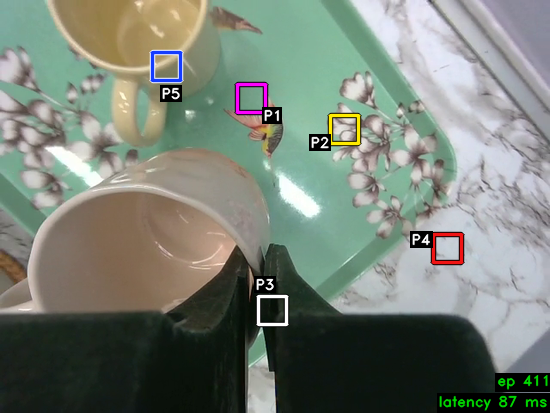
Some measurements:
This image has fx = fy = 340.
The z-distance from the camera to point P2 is 28.7 cm.
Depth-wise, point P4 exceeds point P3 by 24.0 cm.
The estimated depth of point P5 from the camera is 17.8 cm.
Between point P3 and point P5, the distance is 15.0 cm.
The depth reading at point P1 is 27.6 cm.
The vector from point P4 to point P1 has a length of 22.7 cm.
